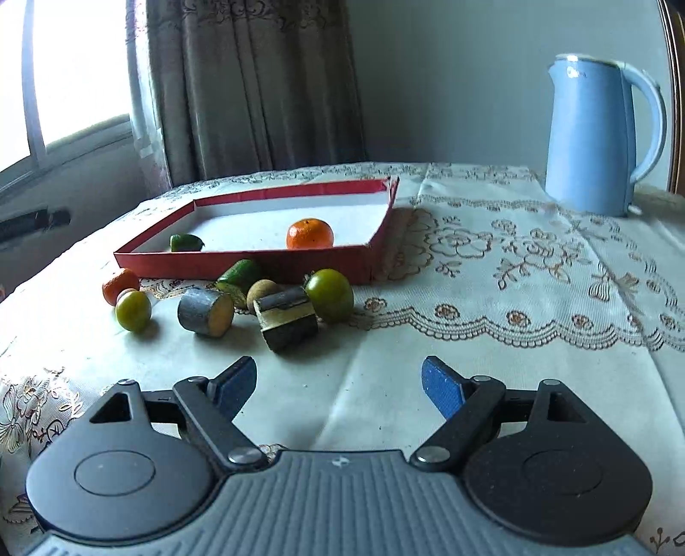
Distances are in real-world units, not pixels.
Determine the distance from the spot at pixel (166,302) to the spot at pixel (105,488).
26.7 centimeters
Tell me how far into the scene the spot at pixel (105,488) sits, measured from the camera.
3.8 centimeters
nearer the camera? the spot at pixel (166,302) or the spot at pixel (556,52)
the spot at pixel (166,302)
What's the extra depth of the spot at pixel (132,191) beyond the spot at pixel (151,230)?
49.5 centimeters
